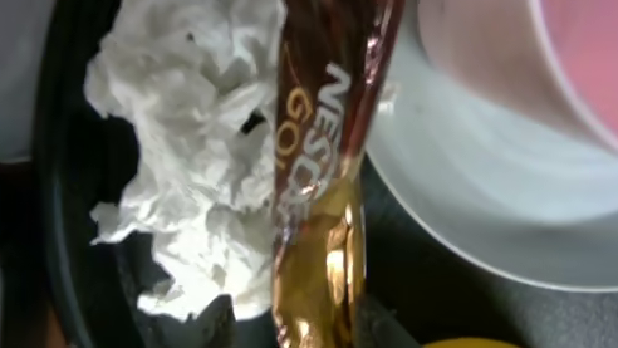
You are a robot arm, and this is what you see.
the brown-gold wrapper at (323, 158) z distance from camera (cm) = 10
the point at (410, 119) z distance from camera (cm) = 14
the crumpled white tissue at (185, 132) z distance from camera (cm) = 11
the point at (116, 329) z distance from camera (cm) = 15
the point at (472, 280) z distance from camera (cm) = 16
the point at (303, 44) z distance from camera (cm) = 9
